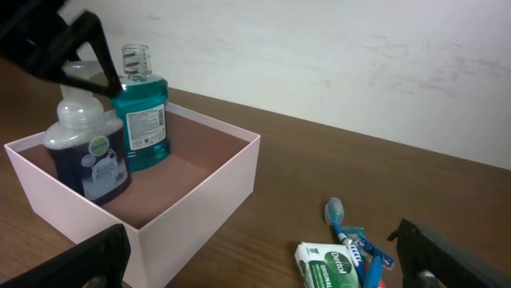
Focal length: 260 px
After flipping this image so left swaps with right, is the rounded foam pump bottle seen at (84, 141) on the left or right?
Right.
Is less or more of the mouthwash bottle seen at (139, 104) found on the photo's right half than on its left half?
Less.
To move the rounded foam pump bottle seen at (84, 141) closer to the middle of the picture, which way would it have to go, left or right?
Right.
